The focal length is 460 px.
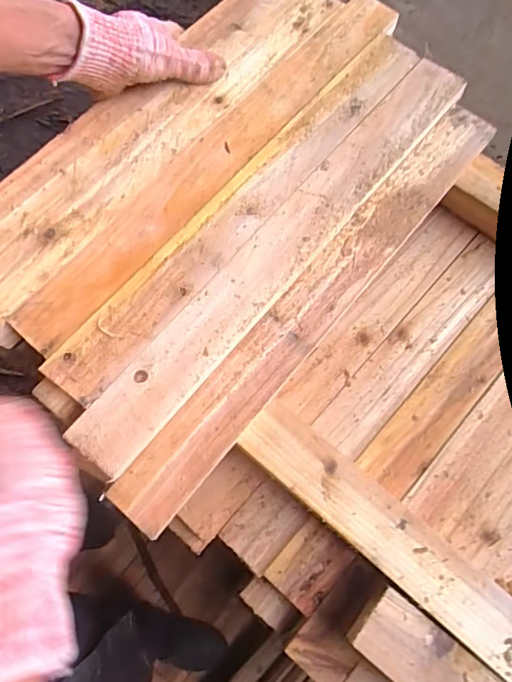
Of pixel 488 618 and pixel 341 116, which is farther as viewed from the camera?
pixel 341 116

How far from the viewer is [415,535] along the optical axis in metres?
0.376

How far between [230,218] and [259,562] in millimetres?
305

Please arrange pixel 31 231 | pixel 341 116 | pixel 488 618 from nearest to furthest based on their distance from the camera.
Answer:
pixel 488 618 → pixel 31 231 → pixel 341 116

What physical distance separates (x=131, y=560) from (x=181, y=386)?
0.918 metres

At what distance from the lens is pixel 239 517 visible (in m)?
0.415

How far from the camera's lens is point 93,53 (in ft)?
1.220

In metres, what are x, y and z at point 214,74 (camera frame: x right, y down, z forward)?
(-0.041, -0.259, 0.449)

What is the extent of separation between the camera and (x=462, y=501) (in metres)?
0.423

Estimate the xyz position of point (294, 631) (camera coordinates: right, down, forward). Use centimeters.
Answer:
(3.3, 25.0, 39.7)

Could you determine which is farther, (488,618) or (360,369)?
(360,369)

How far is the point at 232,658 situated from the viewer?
3.449 feet

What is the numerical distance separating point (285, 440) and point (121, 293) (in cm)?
18.6

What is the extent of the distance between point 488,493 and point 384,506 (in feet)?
0.384

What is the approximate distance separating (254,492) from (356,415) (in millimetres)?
120

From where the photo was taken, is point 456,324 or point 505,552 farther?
point 456,324

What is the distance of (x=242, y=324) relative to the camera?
382 mm

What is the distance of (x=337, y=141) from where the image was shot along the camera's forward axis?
43.7 cm

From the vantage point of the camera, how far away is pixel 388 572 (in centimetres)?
36.7

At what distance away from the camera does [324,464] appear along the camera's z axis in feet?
1.279

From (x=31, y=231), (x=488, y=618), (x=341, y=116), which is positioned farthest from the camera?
(x=341, y=116)

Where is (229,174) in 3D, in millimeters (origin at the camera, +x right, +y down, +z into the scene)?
(-24, -153, 424)

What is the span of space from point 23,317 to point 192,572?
37.14 inches
